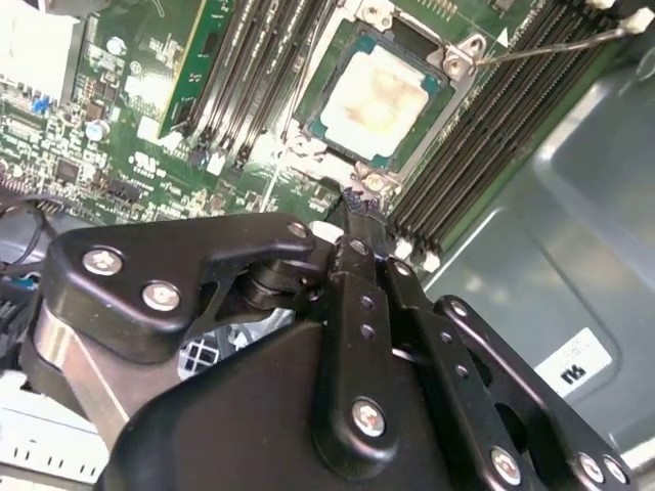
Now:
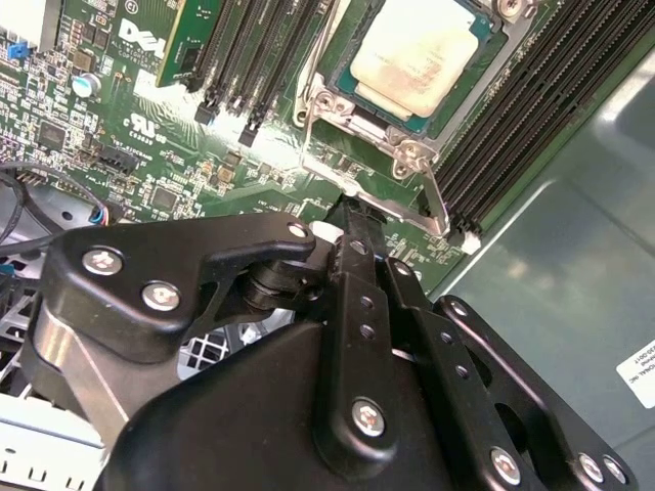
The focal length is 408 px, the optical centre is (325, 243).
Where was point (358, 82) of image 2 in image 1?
[328, 128]
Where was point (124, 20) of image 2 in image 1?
[129, 78]
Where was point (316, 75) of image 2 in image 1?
[292, 122]
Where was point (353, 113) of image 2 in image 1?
[325, 152]
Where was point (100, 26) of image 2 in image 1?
[109, 82]
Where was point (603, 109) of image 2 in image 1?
[541, 148]
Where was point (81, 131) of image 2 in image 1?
[92, 167]
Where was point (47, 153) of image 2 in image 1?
[63, 185]
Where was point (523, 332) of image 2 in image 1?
hidden
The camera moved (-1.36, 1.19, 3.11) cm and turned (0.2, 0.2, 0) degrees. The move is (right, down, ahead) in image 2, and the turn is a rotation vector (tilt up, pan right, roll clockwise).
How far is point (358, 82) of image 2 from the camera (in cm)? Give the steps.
In image 1: (328, 128)
Lens distortion: small
Corrected for the turn = (328, 128) rotated by (-0.2, -0.2, 0) degrees = (327, 130)
Disparity in y = 130 - 82 = 48 px
Pixels from centre = 130 - 243 = -113 px
Depth = (focal length × move down - pixels from centre × move ahead) / disparity = (408 × 1.19 - (-113) × 3.11) / 48 = (485.52 - (-351.43)) / 48 = 836.95 / 48 = 17.4 cm
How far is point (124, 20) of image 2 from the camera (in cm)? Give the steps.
In image 1: (129, 78)
Lens distortion: small
Corrected for the turn = (129, 78) rotated by (-0.2, -0.2, 0) degrees = (128, 79)
Disparity in y = 79 - 20 = 59 px
Pixels from centre = 79 - 243 = -164 px
Depth = (focal length × move down - pixels from centre × move ahead) / disparity = (408 × 1.19 - (-164) × 3.11) / 59 = (485.52 - (-510.04)) / 59 = 995.56 / 59 = 16.9 cm
